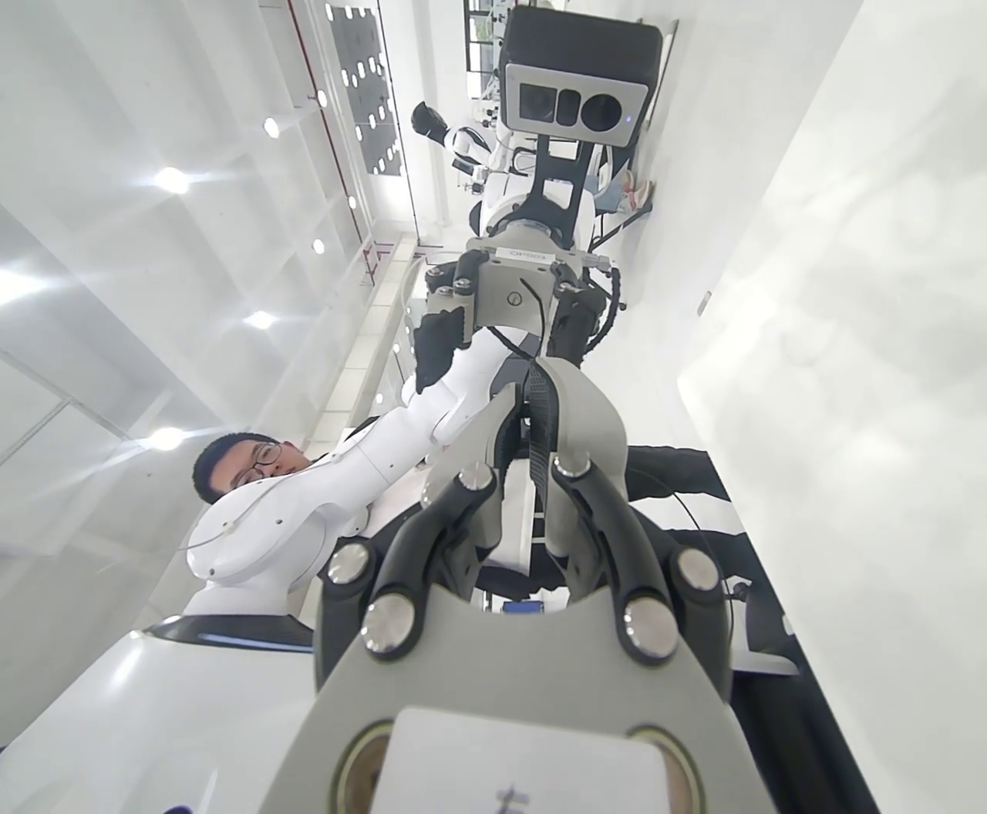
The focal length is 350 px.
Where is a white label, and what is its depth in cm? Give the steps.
Position in the image: (443, 764)
Edge pixels: (385, 760), (661, 760)
Size in pixels = 661 - 385 = 276 px
True size ≈ 3.6 cm
Distance = focal length * true size / size in pixels = 350 * 3.6 / 276 = 4.6 cm
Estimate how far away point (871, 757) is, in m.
0.23
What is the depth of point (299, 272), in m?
4.89
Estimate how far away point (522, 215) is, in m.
0.24
